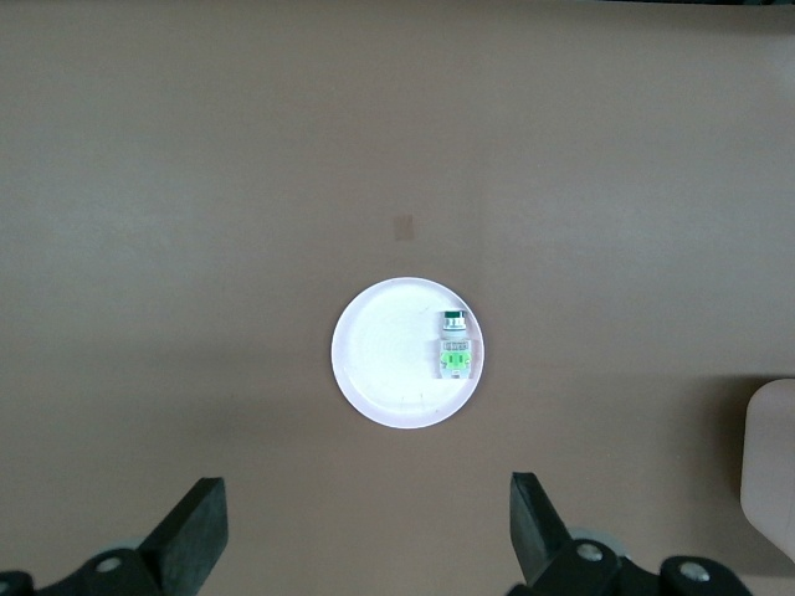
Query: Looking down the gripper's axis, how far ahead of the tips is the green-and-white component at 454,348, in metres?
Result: Approximately 0.407 m.
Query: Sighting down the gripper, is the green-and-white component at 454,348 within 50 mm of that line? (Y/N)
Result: N
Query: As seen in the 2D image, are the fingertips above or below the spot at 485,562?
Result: Above.
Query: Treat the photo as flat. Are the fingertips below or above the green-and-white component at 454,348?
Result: Below.
